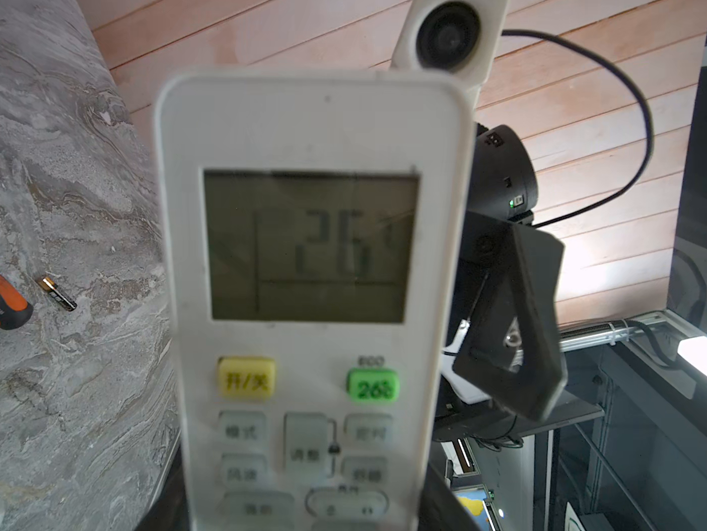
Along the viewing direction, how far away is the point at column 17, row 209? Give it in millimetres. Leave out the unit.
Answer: 284
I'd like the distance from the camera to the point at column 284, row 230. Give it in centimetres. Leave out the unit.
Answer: 6.1
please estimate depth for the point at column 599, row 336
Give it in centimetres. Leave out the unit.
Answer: 84.1
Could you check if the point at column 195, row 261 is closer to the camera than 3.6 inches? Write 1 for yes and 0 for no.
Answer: 1
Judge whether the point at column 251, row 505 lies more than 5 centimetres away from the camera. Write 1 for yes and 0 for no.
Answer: 1
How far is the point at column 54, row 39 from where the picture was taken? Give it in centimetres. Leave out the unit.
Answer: 38.3
